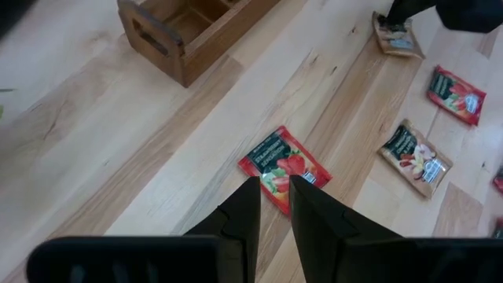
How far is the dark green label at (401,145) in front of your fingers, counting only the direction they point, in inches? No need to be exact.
about 7 in

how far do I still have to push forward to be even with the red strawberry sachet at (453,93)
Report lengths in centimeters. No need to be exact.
about 24 cm

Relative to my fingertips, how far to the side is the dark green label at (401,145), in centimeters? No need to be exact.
16 cm right

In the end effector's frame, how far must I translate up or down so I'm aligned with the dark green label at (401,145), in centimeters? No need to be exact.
5 cm down

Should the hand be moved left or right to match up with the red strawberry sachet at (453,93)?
right

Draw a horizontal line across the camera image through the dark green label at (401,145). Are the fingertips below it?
yes

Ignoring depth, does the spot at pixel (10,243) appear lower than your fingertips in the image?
yes

